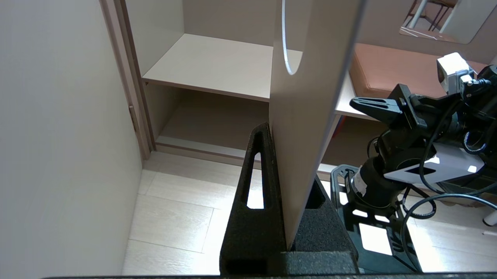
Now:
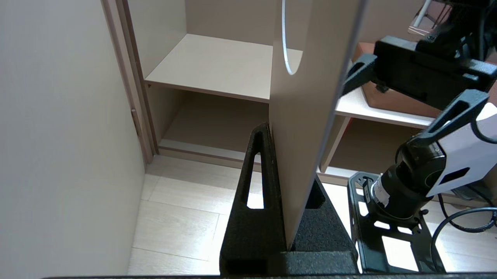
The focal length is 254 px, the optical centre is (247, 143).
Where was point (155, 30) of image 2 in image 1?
[153, 30]
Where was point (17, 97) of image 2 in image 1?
[19, 89]
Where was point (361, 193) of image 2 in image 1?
[342, 184]
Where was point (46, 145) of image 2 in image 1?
[45, 135]
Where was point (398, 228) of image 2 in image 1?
[375, 216]
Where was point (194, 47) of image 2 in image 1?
[191, 46]
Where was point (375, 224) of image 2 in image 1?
[353, 212]
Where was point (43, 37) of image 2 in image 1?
[43, 35]
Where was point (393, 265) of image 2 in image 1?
[368, 249]
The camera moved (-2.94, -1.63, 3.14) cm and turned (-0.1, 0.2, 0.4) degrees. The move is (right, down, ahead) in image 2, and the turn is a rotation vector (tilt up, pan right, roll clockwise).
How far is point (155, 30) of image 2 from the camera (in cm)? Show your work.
Match in image 1: (153, 30)
Lens distortion: small
Without the rotation = (153, 30) rotated by (0.1, -0.2, -0.4) degrees = (151, 30)
Disparity in x = 151 - 155 = -4 px, too small to triangulate
Estimated depth ≈ 94.6 cm
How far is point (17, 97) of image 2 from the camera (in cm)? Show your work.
Match in image 1: (19, 89)
Lens distortion: small
Without the rotation = (19, 89) rotated by (0.1, -0.2, -0.4) degrees = (17, 90)
Disparity in y = 90 - 97 = -7 px, too small to triangulate
Estimated depth ≈ 37.7 cm
